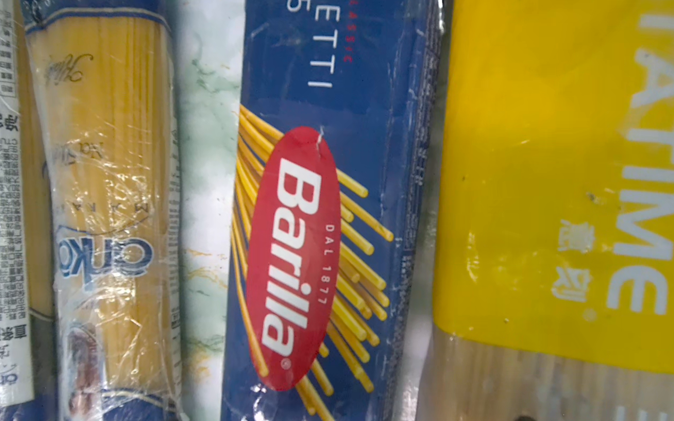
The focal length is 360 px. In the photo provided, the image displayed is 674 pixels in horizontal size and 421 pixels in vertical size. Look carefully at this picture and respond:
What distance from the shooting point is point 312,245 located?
11.9cm

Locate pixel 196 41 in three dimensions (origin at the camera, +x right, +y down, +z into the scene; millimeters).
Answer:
(-70, -79, 187)

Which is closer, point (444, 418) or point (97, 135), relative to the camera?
point (444, 418)

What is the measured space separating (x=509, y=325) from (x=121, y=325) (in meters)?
0.16

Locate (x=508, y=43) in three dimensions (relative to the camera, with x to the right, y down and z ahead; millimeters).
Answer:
(53, -48, 111)

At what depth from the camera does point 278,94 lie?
0.13m

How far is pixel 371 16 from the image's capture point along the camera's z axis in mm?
122

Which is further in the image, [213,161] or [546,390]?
[213,161]

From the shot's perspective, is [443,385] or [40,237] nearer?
[443,385]

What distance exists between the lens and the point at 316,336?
118 mm

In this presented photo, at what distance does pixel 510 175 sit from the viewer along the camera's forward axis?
0.11 meters

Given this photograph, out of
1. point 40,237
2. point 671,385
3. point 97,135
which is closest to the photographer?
point 671,385

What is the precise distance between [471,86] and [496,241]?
0.154ft

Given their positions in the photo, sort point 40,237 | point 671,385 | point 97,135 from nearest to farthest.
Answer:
1. point 671,385
2. point 97,135
3. point 40,237

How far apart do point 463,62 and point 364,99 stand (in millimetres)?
34

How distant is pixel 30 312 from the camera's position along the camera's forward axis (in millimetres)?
205

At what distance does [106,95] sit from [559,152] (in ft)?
0.60

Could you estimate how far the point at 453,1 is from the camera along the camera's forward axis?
129 mm

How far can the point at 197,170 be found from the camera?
0.610 feet

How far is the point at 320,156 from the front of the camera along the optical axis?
0.12 m

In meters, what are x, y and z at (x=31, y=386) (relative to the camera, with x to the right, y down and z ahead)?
(-0.176, 0.096, 0.205)

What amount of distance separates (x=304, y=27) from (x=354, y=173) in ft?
0.16

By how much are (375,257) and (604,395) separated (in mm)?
77
